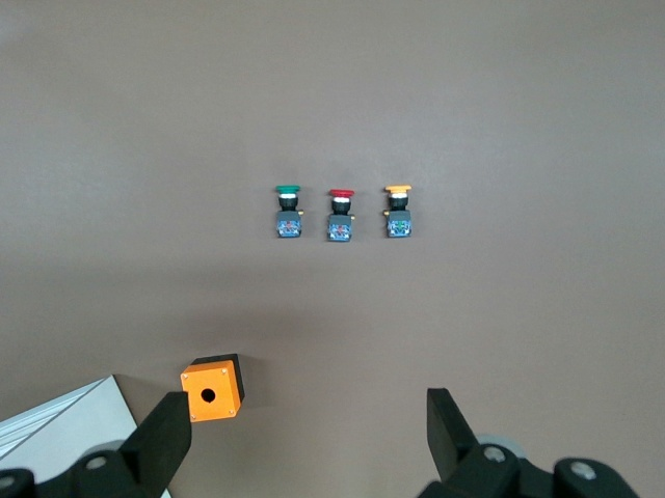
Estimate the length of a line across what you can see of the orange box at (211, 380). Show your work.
Physical size: about 9.6 cm
Edge pixels: (208, 357), (217, 418)
Apparent size = sqrt((217 - 208)^2 + (418 - 357)^2) = 62 px
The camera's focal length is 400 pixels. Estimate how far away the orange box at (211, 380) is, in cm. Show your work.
Depth = focal length * physical size / apparent size = 400 * 9.6 / 62 = 61.9 cm
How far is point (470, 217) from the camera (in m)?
0.628
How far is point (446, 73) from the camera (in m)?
0.600
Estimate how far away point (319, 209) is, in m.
0.631
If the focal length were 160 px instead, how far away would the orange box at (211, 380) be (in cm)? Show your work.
Depth = focal length * physical size / apparent size = 160 * 9.6 / 62 = 24.8 cm
